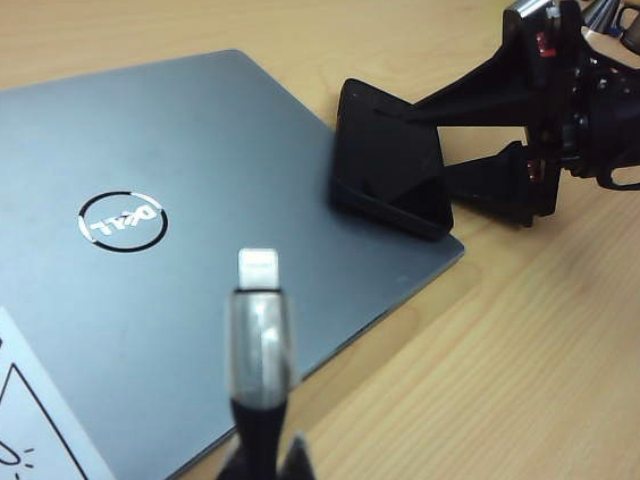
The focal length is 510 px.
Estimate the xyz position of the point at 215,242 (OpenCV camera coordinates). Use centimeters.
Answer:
(-5.3, 0.1, 25.9)

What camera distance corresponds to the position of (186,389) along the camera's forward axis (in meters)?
0.205

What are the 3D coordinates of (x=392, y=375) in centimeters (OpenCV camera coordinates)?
(3.7, 6.9, 26.2)

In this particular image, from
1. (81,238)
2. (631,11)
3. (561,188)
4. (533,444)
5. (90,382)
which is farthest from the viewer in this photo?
(631,11)

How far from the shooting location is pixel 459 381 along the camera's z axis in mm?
271

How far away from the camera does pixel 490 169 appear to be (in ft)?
1.201

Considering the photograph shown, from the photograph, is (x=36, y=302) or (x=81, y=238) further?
(x=81, y=238)

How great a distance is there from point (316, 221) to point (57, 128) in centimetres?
14.8

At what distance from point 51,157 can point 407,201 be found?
0.196m

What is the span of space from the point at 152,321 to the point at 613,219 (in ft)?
1.232

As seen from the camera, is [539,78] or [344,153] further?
[344,153]

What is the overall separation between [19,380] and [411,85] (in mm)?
400

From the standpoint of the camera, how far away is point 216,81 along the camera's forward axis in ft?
1.166

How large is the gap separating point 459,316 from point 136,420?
0.618ft

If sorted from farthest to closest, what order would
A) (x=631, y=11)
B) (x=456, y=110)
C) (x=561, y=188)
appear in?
(x=631, y=11), (x=561, y=188), (x=456, y=110)

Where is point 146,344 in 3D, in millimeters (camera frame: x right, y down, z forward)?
(-72, 43, 213)

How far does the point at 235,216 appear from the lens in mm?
276

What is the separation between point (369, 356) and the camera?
26.5 cm

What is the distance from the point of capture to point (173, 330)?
22.1cm

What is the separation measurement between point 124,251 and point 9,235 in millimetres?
48

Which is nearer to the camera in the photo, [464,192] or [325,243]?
[325,243]

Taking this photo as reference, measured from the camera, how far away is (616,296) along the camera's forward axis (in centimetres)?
35.8

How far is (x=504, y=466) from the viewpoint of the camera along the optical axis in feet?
0.806
